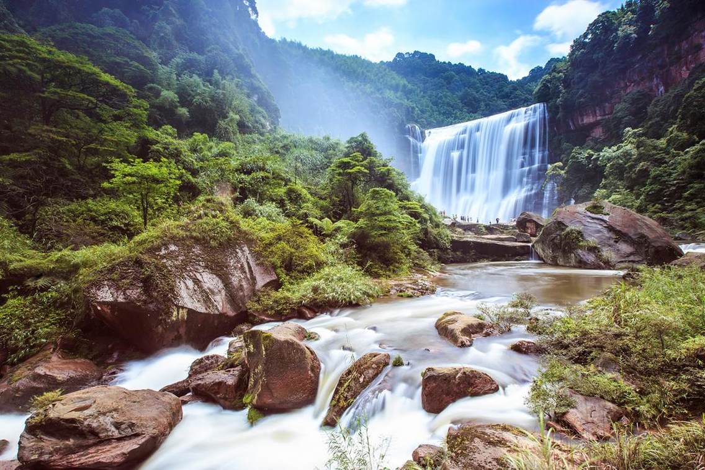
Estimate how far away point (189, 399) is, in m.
4.180
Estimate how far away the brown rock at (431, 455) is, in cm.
261.9
